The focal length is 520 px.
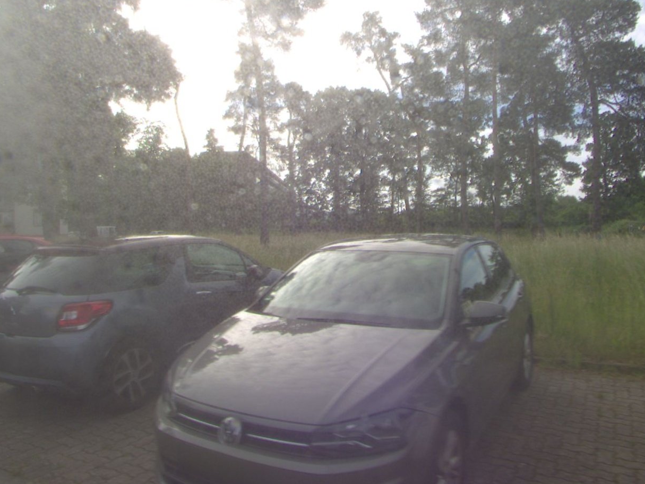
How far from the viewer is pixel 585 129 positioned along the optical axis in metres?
38.7

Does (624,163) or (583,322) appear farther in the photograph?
(624,163)

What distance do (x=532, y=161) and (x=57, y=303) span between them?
49.0m

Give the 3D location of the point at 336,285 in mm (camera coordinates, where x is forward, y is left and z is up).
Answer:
(4732, -126, -376)

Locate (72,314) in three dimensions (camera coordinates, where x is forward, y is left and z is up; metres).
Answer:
(4.27, 2.06, -0.58)

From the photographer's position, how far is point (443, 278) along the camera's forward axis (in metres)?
4.21

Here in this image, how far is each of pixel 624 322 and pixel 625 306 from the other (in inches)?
12.6

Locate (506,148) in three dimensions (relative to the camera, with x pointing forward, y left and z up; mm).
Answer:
(51026, -17926, 8746)

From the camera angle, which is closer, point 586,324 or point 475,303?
point 475,303

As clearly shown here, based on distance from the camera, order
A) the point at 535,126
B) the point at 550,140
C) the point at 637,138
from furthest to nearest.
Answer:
1. the point at 550,140
2. the point at 535,126
3. the point at 637,138

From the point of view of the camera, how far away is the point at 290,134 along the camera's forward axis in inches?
2187

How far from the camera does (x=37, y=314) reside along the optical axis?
421 cm

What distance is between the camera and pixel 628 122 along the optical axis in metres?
40.3

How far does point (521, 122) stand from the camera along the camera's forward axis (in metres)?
52.1

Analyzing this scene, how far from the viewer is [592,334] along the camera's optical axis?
6.09 meters

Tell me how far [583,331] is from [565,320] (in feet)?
1.64

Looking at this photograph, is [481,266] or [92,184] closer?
[481,266]

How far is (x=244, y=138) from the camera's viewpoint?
5772 cm

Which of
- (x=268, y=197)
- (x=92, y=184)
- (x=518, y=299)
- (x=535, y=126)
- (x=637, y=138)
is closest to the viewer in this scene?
(x=518, y=299)

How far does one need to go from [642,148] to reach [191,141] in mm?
35732

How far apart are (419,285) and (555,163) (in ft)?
159

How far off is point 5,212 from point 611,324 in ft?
233

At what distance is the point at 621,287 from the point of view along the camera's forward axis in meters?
8.99
